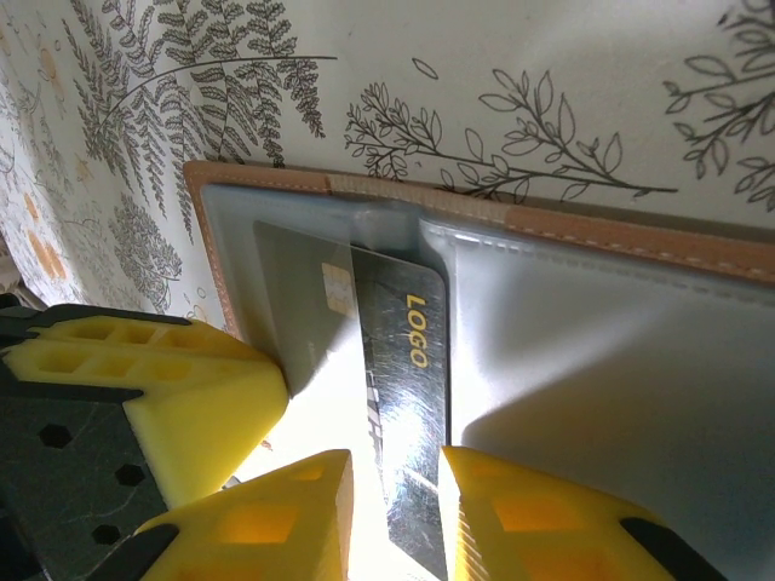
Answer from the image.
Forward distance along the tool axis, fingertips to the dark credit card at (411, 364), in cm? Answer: 0.9 centimeters
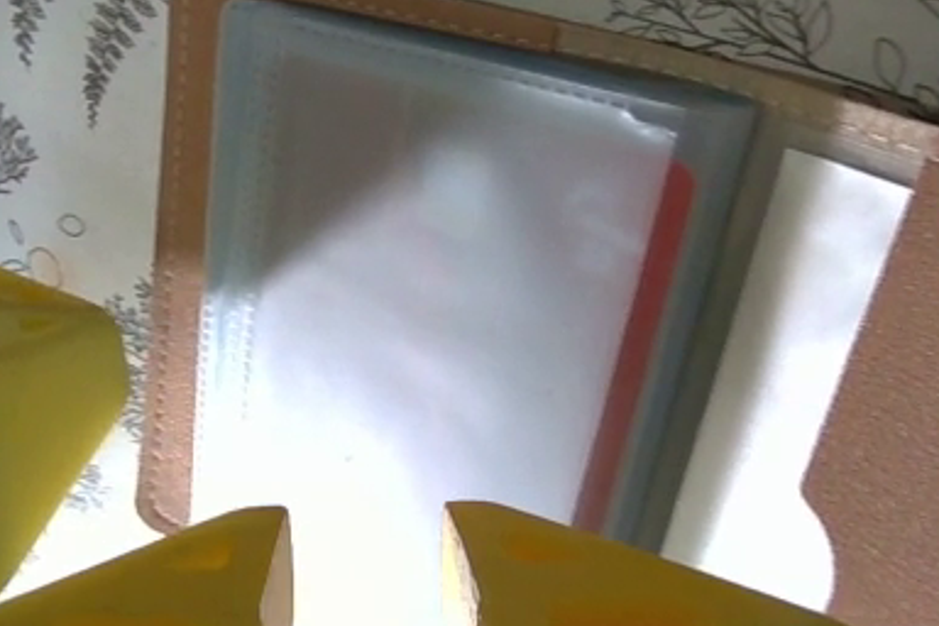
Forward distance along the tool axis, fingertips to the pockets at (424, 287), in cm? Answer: 3.4 centimeters
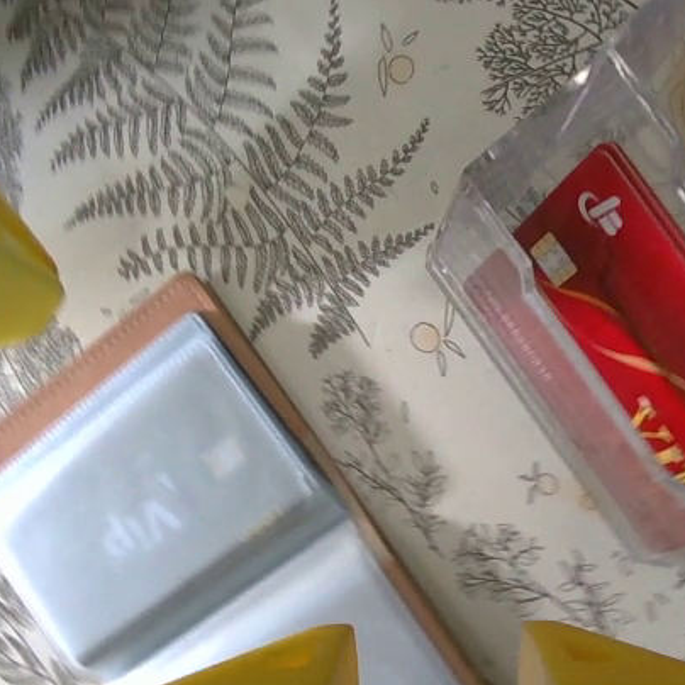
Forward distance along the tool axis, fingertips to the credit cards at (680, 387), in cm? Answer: 5.6 centimeters
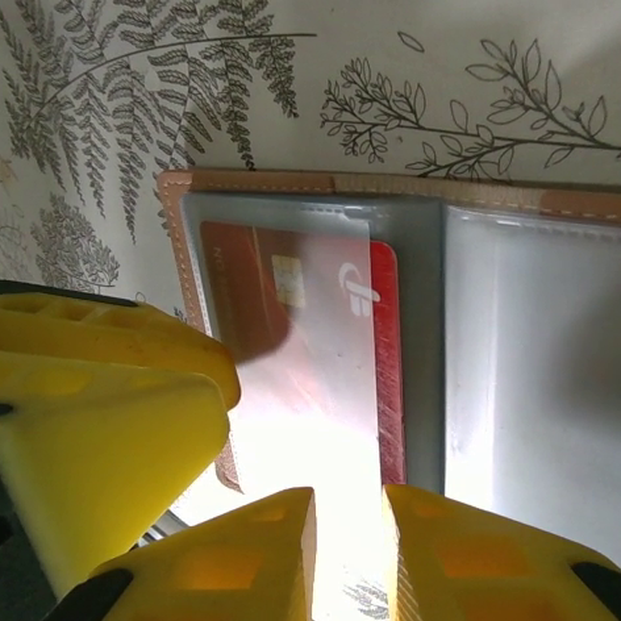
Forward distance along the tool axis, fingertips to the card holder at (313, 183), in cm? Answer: 4.3 centimeters
